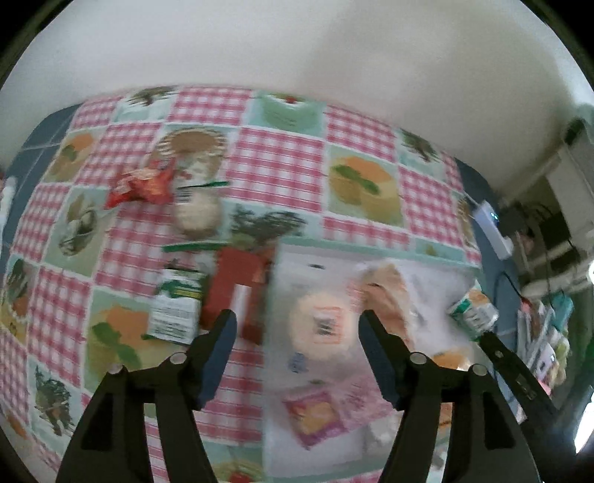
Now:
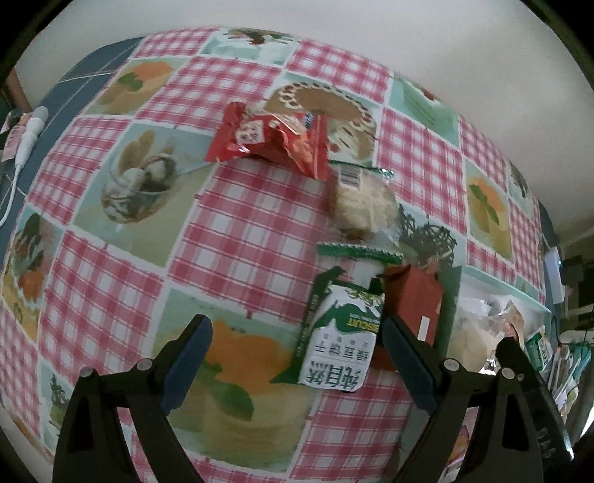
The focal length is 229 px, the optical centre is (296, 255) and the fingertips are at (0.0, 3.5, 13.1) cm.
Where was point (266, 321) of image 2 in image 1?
[141, 301]
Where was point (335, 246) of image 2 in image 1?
[173, 245]
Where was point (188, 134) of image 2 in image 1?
[102, 191]
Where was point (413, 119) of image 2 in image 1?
[269, 127]
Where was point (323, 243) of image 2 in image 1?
[166, 244]
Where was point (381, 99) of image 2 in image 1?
[238, 121]
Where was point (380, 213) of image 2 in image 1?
[205, 216]
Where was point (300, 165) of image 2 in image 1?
[150, 199]
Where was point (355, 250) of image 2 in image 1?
[187, 246]
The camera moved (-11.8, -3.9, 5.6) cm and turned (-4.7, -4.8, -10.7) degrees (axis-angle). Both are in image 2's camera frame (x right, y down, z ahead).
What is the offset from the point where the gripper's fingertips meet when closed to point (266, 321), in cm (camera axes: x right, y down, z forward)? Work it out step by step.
Match in image 1: (141, 301)
Lens distortion: too large to triangulate
Estimated depth: about 13.8 cm
Right of the camera: about -1.9 cm
Down from the camera: about 4.1 cm
Offset = (right, down, depth) - fingertips = (-1.9, 4.1, 13.8) - (0.0, 3.5, 13.1) = (-1.9, 0.6, 0.7) cm
Between the fingers? maybe
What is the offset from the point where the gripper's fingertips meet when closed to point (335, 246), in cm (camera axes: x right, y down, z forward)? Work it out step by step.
Match in image 1: (173, 245)
Lens distortion: too large to triangulate
Estimated depth: about 14.4 cm
Right of the camera = (x - centre x) * depth / focal length = (335 - 296) * 14.4 / 229 = 2.5 cm
Down from the camera = (y - centre y) * depth / focal length = (246 - 255) * 14.4 / 229 = -0.6 cm
Offset = (right, down, depth) - fingertips = (2.5, -0.6, 14.4) - (0.0, 3.5, 13.1) = (2.5, -4.1, 1.3) cm
Between the fingers? no
